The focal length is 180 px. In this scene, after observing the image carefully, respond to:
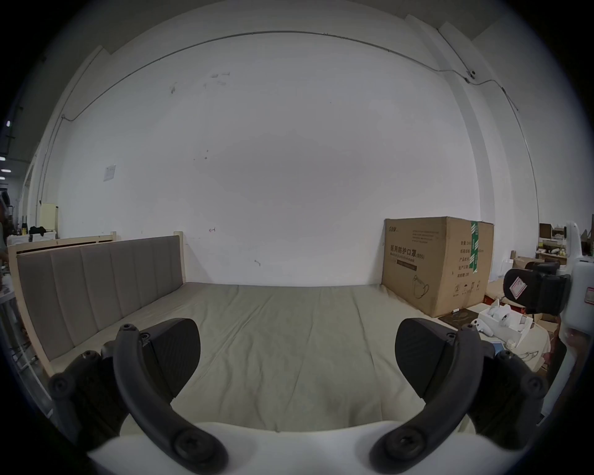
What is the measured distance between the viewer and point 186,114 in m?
1.071

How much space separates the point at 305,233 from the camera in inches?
46.86

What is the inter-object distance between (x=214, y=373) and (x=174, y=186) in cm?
129.8

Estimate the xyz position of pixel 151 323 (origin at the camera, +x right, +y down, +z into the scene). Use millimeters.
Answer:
(-627, 368, 527)

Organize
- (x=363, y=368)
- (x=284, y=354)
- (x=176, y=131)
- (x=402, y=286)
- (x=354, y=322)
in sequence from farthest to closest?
1. (x=176, y=131)
2. (x=402, y=286)
3. (x=354, y=322)
4. (x=284, y=354)
5. (x=363, y=368)

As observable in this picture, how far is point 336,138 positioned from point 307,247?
842mm

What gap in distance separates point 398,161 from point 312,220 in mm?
872

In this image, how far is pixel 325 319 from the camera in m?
0.725

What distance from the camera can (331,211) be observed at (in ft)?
3.898

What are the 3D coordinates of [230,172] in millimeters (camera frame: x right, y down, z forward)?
(-470, -470, 1135)

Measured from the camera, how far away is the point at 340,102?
3.710 ft

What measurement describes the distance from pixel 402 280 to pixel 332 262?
49.7 cm

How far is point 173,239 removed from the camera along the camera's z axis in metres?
1.004

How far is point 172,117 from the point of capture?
106.2 cm

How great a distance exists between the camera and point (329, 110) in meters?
1.133

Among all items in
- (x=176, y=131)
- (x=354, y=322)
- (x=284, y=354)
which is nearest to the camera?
(x=284, y=354)

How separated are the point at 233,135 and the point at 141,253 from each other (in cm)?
101.0

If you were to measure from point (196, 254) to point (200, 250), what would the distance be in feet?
0.150

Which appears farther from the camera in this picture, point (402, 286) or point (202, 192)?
point (202, 192)

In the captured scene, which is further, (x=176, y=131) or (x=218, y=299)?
(x=176, y=131)

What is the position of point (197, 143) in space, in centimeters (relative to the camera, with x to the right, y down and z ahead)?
(-77.6, -74.5, 110.2)

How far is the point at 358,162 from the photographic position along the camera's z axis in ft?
3.843

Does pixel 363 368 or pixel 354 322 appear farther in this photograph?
pixel 354 322
